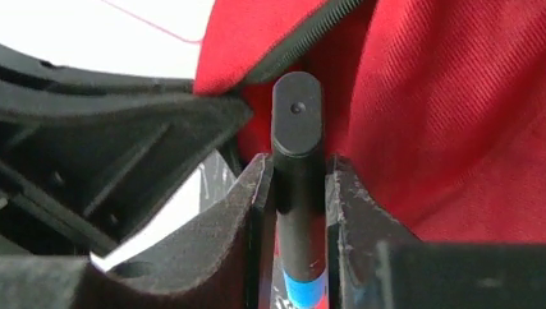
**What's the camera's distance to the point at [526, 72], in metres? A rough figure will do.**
Close to 0.14 m.

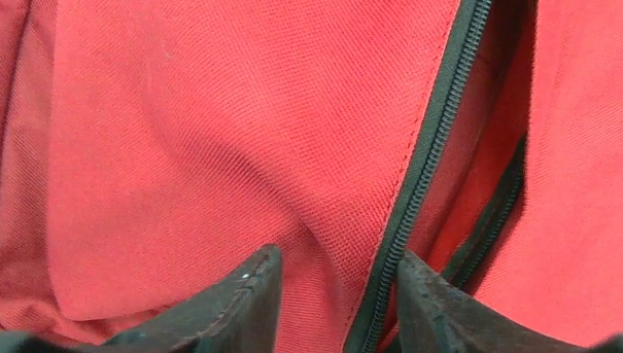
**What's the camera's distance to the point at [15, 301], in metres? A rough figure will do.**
Close to 0.20 m.

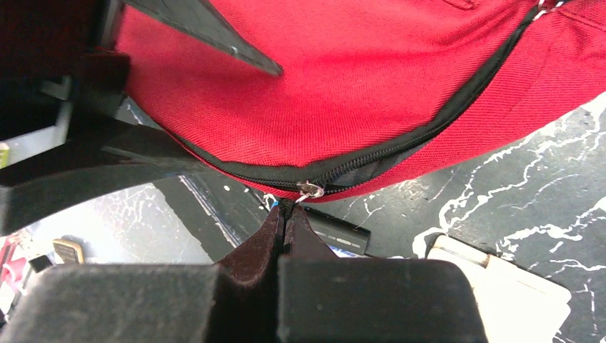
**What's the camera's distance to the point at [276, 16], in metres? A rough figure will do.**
Close to 0.17 m.

